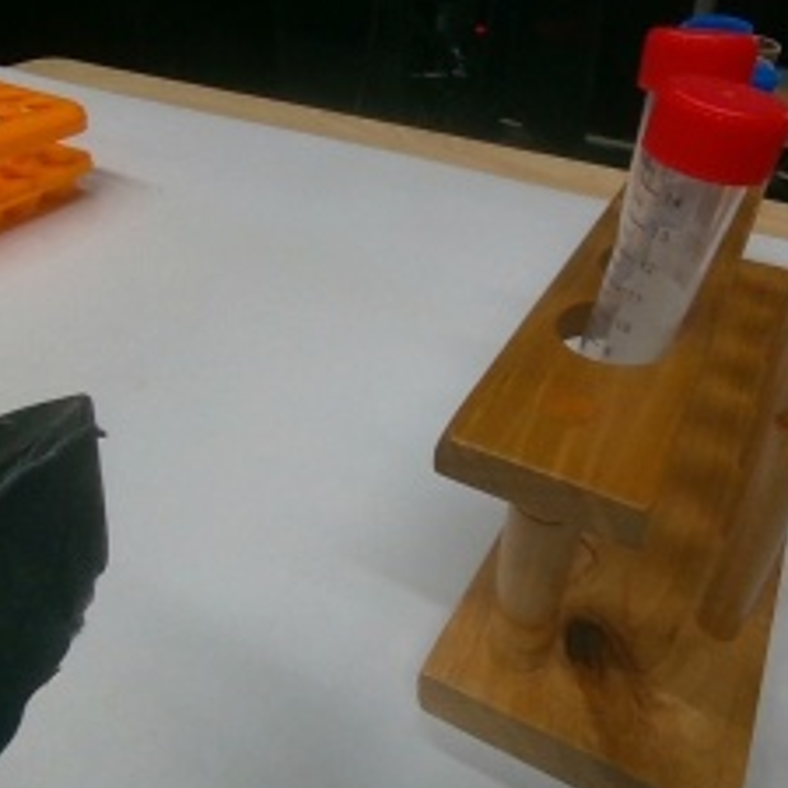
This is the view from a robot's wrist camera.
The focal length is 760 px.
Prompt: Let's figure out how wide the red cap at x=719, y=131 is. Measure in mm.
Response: 19

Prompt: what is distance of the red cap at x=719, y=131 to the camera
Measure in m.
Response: 0.112

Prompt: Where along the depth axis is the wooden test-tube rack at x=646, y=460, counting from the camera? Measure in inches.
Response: 4.7

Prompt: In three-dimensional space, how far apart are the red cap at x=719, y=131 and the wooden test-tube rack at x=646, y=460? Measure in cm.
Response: 5.1

